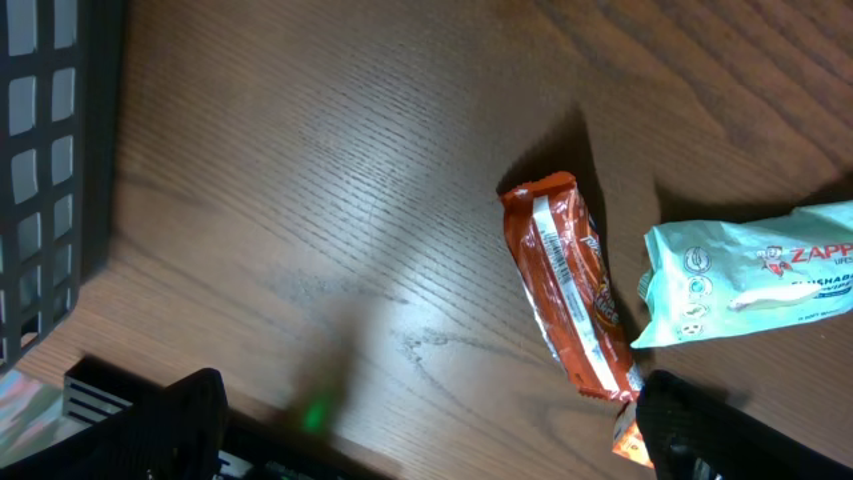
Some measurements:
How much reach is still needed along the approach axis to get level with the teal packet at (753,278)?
0.114 meters

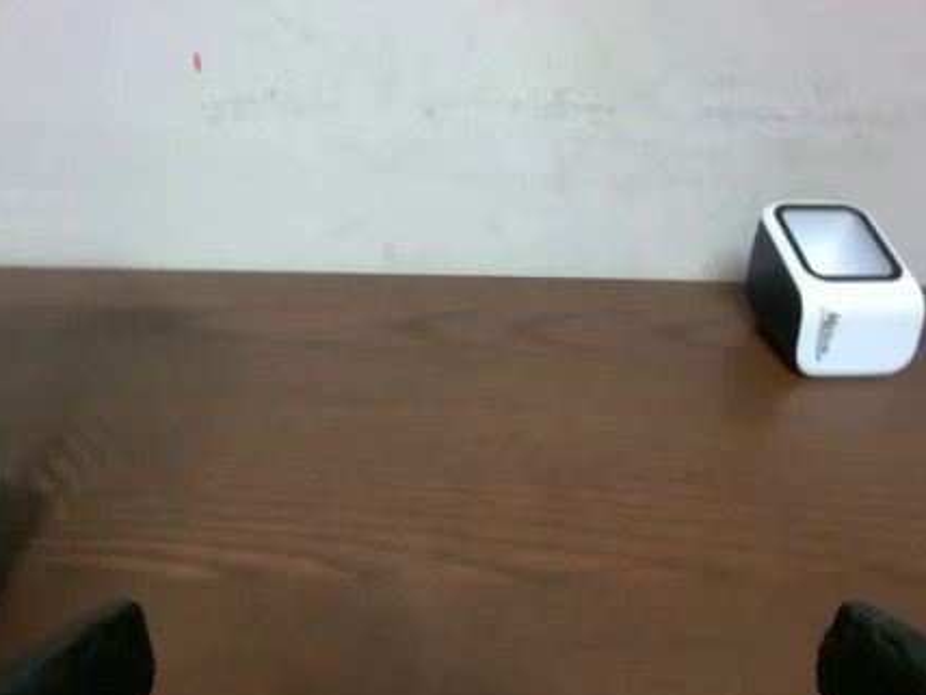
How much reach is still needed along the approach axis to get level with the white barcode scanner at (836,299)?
0.362 meters

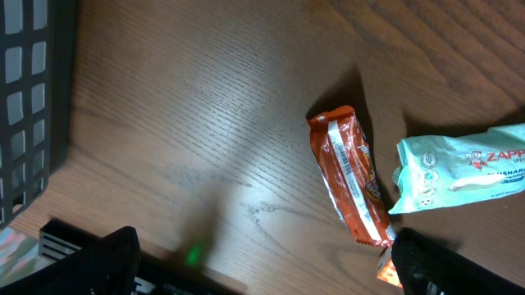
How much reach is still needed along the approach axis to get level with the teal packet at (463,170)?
0.115 meters

